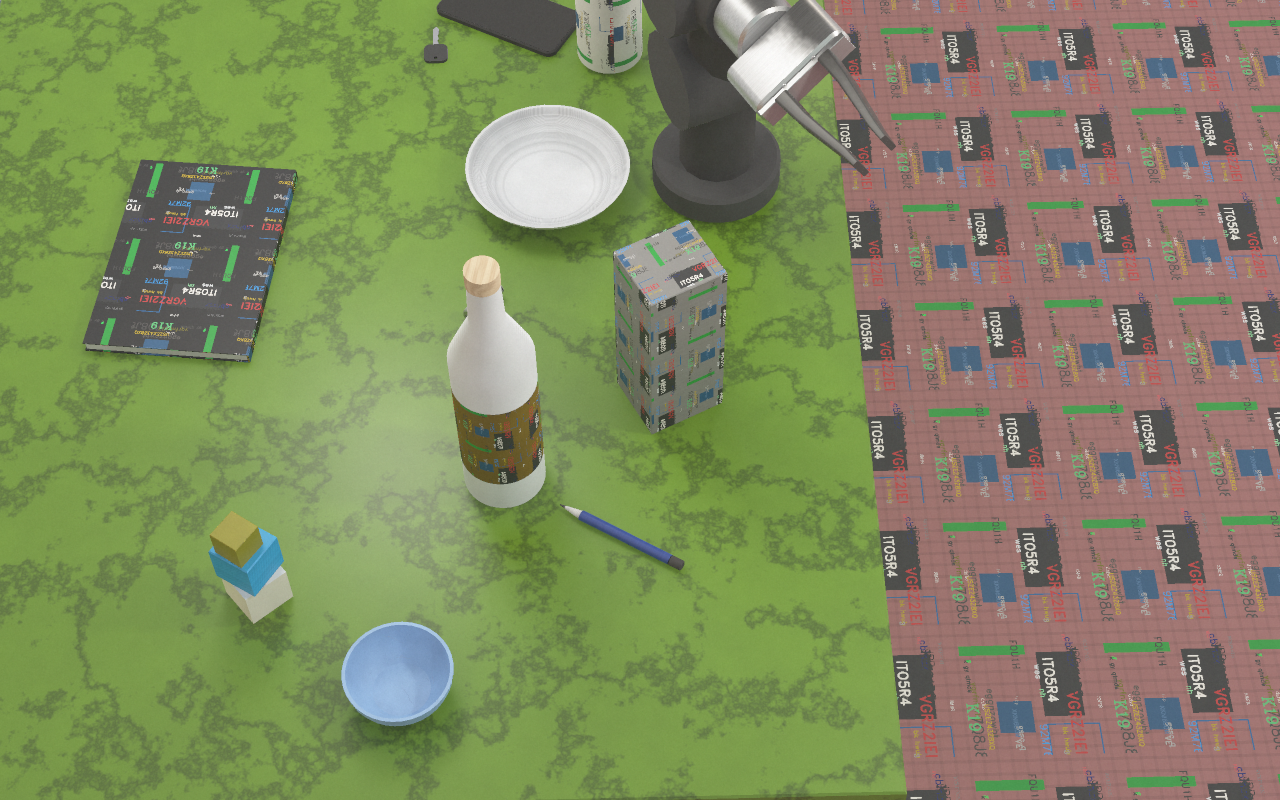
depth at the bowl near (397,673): 1.75 meters
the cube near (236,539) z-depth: 1.71 meters
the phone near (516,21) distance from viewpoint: 2.21 meters
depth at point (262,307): 1.99 meters
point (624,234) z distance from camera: 2.04 meters
